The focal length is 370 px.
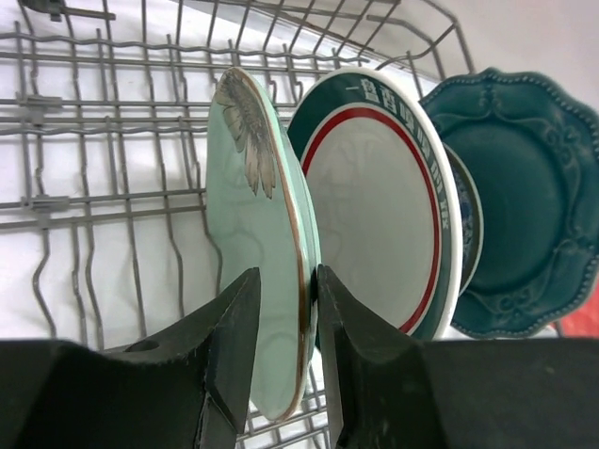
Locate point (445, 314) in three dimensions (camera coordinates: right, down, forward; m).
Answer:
(0.066, 0.041, 0.167)

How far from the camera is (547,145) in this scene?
0.239 meters

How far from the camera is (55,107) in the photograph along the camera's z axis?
11.66 inches

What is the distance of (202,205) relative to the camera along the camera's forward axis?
0.318 meters

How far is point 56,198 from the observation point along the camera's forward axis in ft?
0.909

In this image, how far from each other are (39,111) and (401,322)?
12.16 inches

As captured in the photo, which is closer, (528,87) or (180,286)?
(528,87)

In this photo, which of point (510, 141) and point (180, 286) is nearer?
point (510, 141)

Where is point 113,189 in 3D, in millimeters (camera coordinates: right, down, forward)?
(-148, -28, 295)

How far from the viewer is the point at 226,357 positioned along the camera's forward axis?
8.1 centimetres

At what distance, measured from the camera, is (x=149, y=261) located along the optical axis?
0.960 ft

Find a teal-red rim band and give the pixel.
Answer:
[438, 176]

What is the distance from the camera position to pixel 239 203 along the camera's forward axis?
0.230 meters

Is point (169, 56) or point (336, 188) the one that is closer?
point (336, 188)

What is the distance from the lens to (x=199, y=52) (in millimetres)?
358

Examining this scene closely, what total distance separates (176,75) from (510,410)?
1.222 ft

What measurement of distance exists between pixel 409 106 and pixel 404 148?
0.072 ft

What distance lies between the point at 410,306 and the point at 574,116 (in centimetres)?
15.0
